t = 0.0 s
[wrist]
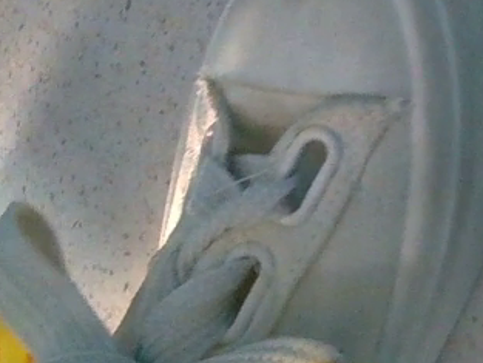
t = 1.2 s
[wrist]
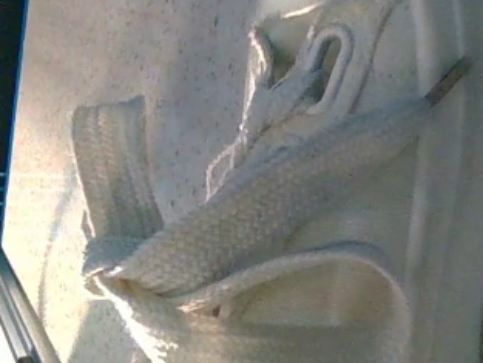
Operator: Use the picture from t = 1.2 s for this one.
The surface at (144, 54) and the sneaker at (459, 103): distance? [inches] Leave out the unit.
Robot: 11.1
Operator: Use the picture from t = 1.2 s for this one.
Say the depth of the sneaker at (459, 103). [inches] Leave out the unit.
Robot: 5.6
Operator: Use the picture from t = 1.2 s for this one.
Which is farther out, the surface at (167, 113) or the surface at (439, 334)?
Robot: surface at (167, 113)
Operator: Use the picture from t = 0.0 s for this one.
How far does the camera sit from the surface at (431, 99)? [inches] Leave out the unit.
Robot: 5.1
